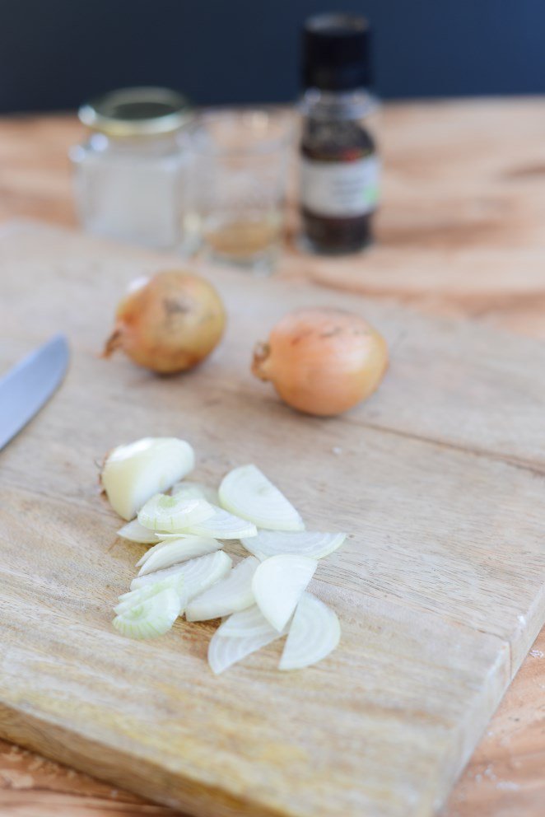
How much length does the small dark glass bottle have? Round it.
0.15 m.
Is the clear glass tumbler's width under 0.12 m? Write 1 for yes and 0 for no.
1
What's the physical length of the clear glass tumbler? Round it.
0.10 m.
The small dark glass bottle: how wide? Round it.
0.04 m.
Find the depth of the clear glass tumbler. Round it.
0.94 m.
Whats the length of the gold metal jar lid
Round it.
0.07 m.
